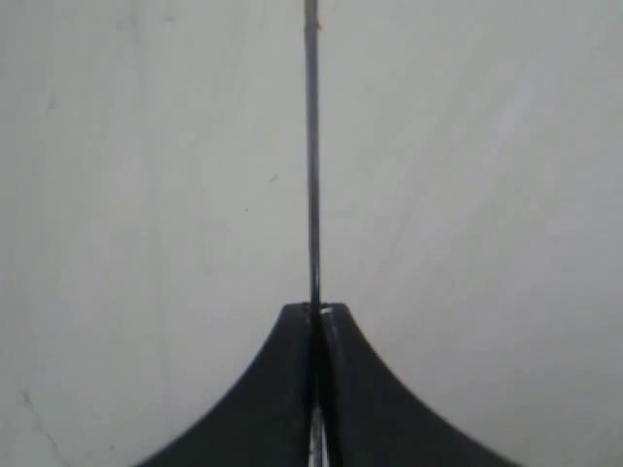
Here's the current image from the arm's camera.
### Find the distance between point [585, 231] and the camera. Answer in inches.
7.2 inches.

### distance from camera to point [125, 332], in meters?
0.214 meters.

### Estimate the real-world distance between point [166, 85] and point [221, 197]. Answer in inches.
1.8 inches.

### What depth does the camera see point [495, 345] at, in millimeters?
206 millimeters.

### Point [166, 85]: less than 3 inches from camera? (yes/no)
No.

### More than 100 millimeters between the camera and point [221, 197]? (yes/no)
Yes.

